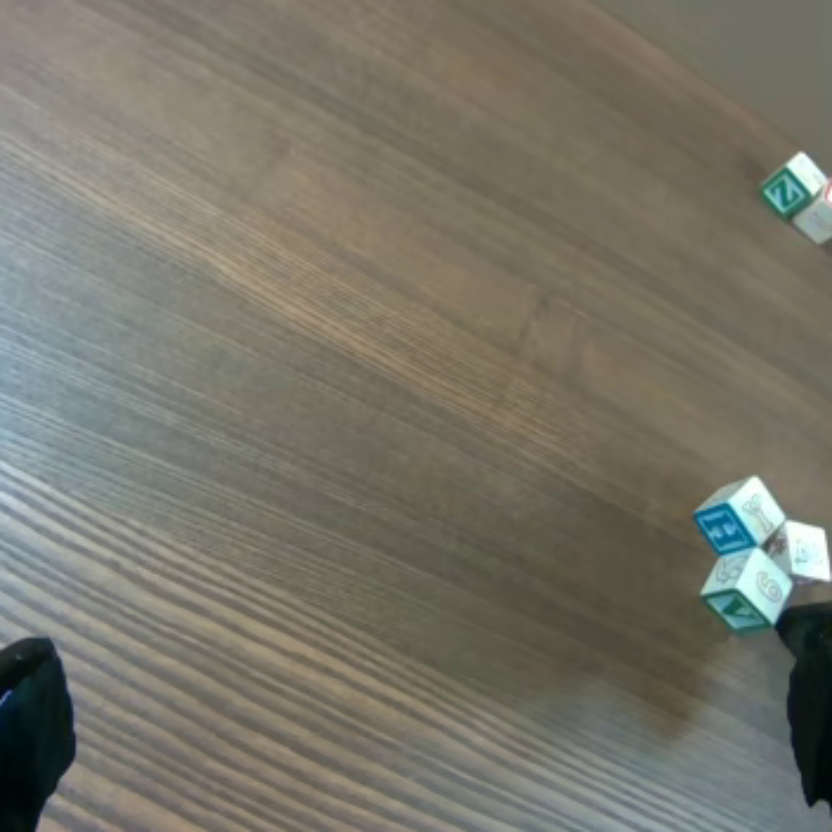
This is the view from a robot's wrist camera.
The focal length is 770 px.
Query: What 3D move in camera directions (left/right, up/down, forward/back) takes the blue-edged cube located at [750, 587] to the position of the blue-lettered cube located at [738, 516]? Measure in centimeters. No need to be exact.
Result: Left by 0 centimeters / up by 3 centimeters / forward by 1 centimeter.
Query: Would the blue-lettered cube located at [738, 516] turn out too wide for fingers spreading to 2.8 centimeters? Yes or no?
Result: Yes.
